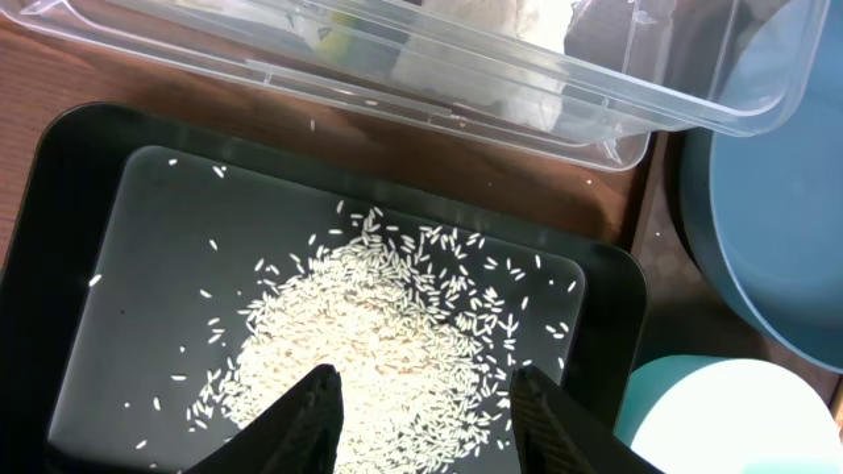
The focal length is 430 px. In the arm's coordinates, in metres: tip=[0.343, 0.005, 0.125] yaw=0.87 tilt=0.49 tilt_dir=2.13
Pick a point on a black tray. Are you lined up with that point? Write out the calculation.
Black tray: at (92, 138)
Going straight down, the gripper lands at: (381, 303)
Gap right in the picture ≈ -0.128 m
Gap up in the picture ≈ 0.075 m
Picture right, in the arm's axes = (cos(yaw), sin(yaw)) = (cos(0.87), sin(0.87)) = (0.645, 0.764)
Picture up, in the arm's axes = (-sin(yaw), cos(yaw)) = (-0.764, 0.645)
Move = gap right × picture right + gap up × picture up = -0.128 × (0.645, 0.764) + 0.075 × (-0.764, 0.645) = (-0.140, -0.049) m
Goal = tip + move = (0.343, 0.005) + (-0.140, -0.049) = (0.203, -0.044) m
Distance to move = √((-0.140)² + (-0.049)²) = 0.148 m
Lined up (within 0.02 m)? 0.148 ≥ 0.02, so no
